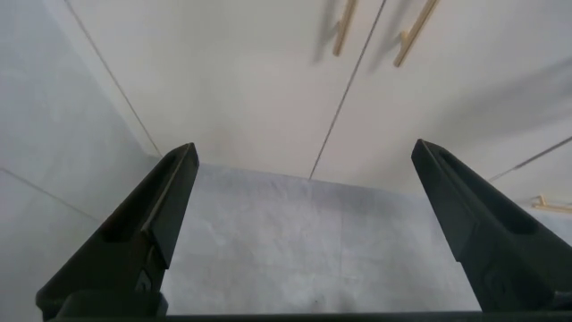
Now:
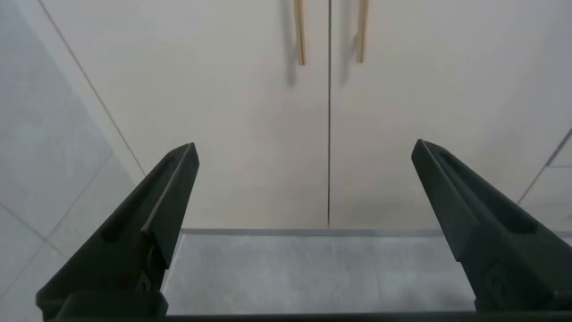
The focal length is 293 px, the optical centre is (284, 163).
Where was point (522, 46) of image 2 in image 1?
[551, 78]
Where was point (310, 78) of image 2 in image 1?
[338, 62]
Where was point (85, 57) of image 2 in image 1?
out of view
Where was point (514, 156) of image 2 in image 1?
[493, 156]
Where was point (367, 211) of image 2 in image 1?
[350, 172]
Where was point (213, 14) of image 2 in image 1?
out of view
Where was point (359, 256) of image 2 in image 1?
[331, 201]
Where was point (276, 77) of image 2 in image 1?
[303, 53]
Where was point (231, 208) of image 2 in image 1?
[221, 151]
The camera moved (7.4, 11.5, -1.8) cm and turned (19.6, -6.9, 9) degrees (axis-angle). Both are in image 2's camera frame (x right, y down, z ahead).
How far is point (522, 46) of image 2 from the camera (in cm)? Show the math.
Same point in image 1: (551, 78)
Lens distortion: small
Corrected for the turn = (551, 78) rotated by (-19.6, 6.9, -9) degrees = (592, 131)
Disparity in y = 131 - 46 = 85 px
Pixels from centre = 131 - 163 = -32 px
Depth = (focal length × move down - pixels from centre × move ahead) / disparity = (293 × 11.5 - (-32) × (-1.8)) / 85 = (3369.5 - 57.6) / 85 = 3311.9 / 85 = 39.0 cm
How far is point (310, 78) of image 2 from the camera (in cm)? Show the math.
Same point in image 1: (338, 62)
Lens distortion: small
Corrected for the turn = (338, 62) rotated by (-19.6, 6.9, -9) degrees = (363, 155)
Disparity in y = 155 - 78 = 77 px
Pixels from centre = 155 - 163 = -8 px
Depth = (focal length × move down - pixels from centre × move ahead) / disparity = (293 × 11.5 - (-8) × (-1.8)) / 77 = (3369.5 - 14.4) / 77 = 3355.1 / 77 = 43.6 cm
